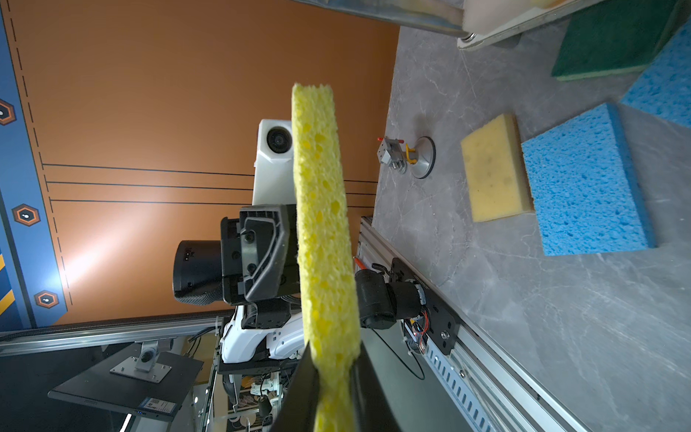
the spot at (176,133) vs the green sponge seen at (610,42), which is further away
the spot at (176,133)
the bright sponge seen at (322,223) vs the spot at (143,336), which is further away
the spot at (143,336)
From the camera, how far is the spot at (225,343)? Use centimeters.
40.8 centimeters
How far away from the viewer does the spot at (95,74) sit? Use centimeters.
46.9 centimeters
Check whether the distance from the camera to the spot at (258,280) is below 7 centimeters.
no
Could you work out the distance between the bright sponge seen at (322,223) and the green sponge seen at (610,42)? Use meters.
0.301 meters
